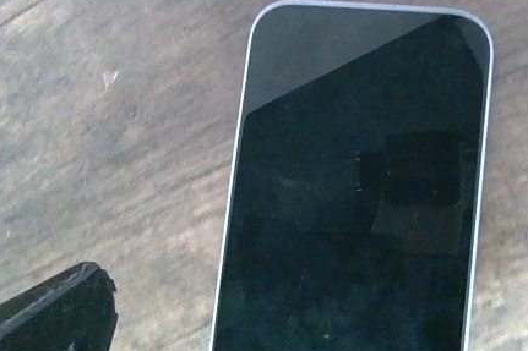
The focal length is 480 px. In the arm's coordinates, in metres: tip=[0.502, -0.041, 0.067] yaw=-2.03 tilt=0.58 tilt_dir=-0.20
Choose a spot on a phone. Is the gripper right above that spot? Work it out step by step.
Phone: pixel (348, 268)
Spot straight below the gripper: (361, 258)
Error right in the image: about -0.004 m
Error up in the image: about -0.003 m
Image right, in the arm's axes = (cos(yaw), sin(yaw)) = (cos(-2.03), sin(-2.03)) = (-0.443, -0.896)
Image up, in the arm's axes = (-sin(yaw), cos(yaw)) = (0.896, -0.443)
Move = error right * image right + error up * image up = -0.004 * (-0.443, -0.896) + (-0.003) * (0.896, -0.443) = (-0.001, 0.005) m
Goal = tip + move = (0.502, -0.041) + (-0.001, 0.005) = (0.501, -0.036) m
Distance to move = sqrt((-0.001)^2 + 0.005^2) = 0.005 m
Lined up (within 0.02 m)? 0.005 < 0.02, so yes
